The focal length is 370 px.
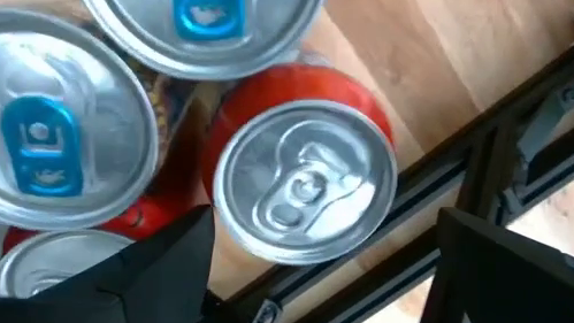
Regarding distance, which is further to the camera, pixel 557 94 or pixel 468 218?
pixel 557 94

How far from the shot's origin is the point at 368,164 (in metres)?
0.101

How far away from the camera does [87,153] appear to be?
0.087 metres

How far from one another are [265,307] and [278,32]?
21.6 centimetres

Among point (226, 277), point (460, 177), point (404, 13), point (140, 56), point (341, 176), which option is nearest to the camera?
point (140, 56)

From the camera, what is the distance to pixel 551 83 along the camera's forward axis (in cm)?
21.7

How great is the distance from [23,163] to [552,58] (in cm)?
27.8

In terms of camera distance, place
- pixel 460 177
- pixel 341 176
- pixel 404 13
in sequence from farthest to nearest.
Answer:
pixel 460 177
pixel 404 13
pixel 341 176

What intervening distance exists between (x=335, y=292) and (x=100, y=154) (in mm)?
239

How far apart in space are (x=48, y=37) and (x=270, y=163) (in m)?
0.056

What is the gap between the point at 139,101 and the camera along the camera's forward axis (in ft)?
0.272

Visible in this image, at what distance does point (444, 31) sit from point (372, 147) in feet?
0.510

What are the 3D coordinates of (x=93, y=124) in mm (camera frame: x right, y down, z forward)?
(-43, -8, 84)

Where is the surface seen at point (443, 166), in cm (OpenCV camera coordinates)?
(9.9, 0.3, 23.4)

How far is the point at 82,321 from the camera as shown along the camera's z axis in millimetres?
50

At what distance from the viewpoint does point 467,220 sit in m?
0.093

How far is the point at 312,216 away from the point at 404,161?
162 mm

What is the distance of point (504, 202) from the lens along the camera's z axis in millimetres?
190

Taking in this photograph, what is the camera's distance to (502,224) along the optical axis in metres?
0.188

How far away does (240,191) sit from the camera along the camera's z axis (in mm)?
102

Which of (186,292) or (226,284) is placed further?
(226,284)

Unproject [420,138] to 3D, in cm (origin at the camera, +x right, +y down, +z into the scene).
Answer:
(8.9, -1.5, 24.5)

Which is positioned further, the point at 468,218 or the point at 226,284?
the point at 226,284
